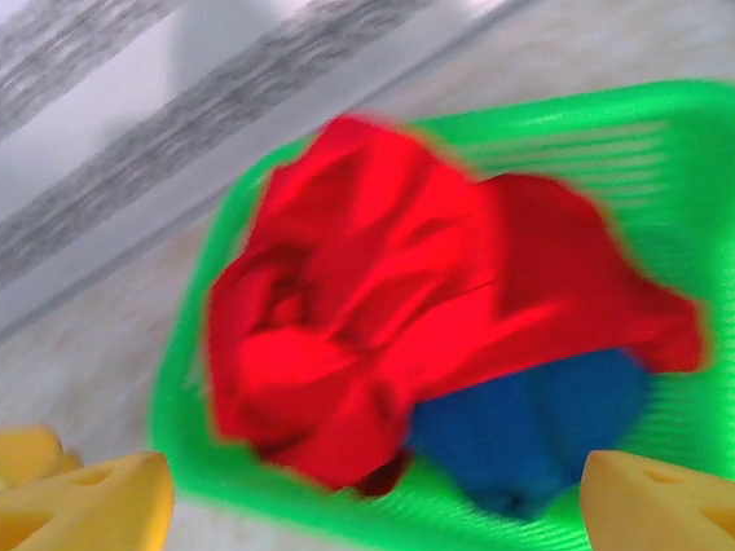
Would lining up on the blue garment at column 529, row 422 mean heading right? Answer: yep
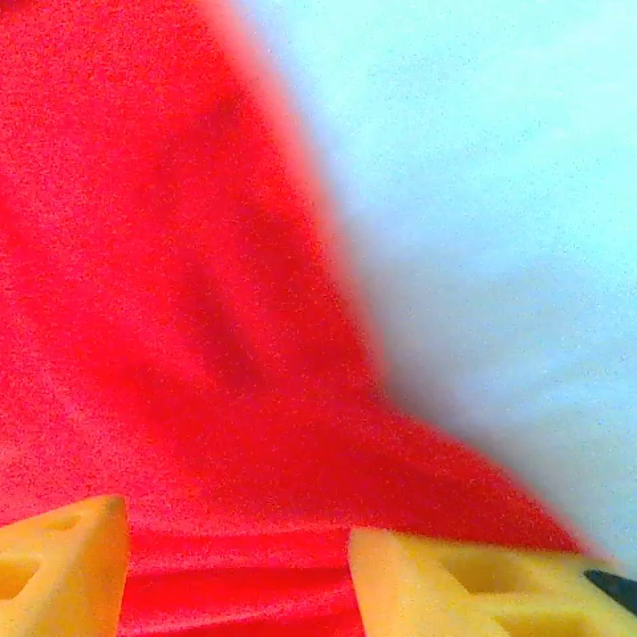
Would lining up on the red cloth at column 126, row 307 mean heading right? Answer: nope
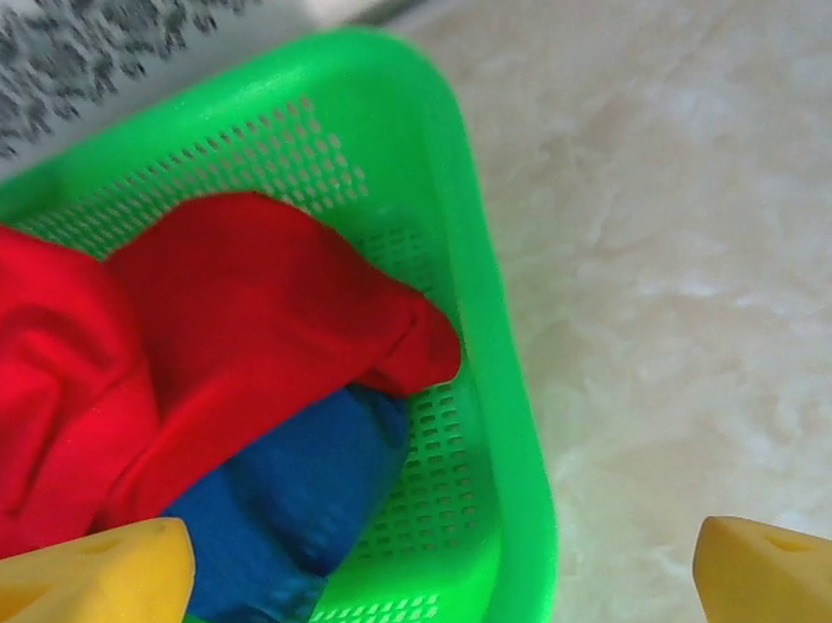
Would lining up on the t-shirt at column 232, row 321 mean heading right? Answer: nope
